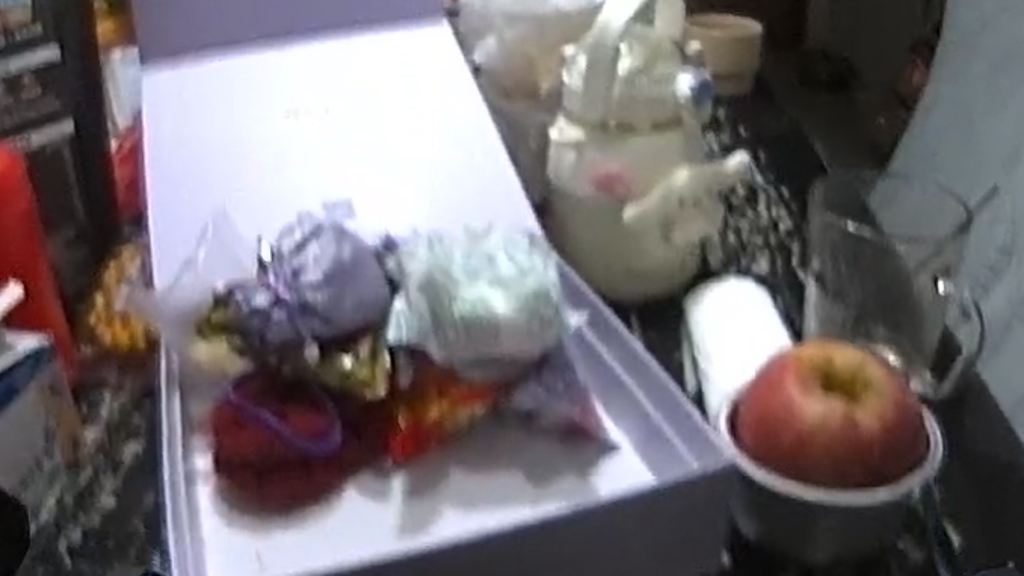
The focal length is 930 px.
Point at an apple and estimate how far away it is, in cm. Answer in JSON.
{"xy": [825, 416], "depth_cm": 35.0}
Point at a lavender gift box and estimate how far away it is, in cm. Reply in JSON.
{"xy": [313, 82], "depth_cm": 59.2}
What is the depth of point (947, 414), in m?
0.478
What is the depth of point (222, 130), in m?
0.554
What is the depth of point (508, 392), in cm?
43.4
